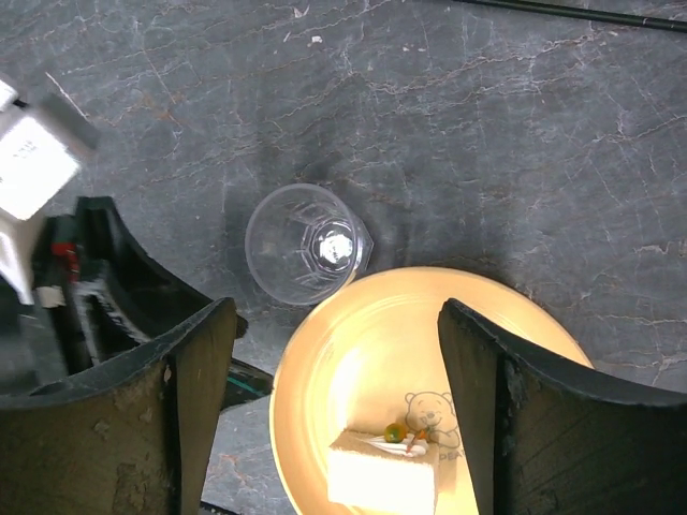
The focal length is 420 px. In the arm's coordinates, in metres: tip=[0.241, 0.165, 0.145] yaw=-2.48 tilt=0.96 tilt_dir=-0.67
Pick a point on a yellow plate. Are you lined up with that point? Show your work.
Yellow plate: pixel (361, 369)
Where the gripper would land, going straight down: (395, 294)
Gap right in the picture ≈ -0.027 m
Gap up in the picture ≈ -0.050 m
Picture right, in the arm's axes = (cos(yaw), sin(yaw)) = (cos(-2.48), sin(-2.48)) = (-0.789, -0.614)
Picture up, in the arm's axes = (-sin(yaw), cos(yaw)) = (0.614, -0.789)
Move = gap right * picture right + gap up * picture up = -0.027 * (-0.789, -0.614) + (-0.050) * (0.614, -0.789) = (-0.009, 0.056) m
Goal = tip + move = (0.241, 0.165) + (-0.009, 0.056) = (0.232, 0.221) m
Length of the move = sqrt((-0.009)^2 + 0.056^2) = 0.057 m
Lined up (within 0.02 m)? 0.057 >= 0.02, so no
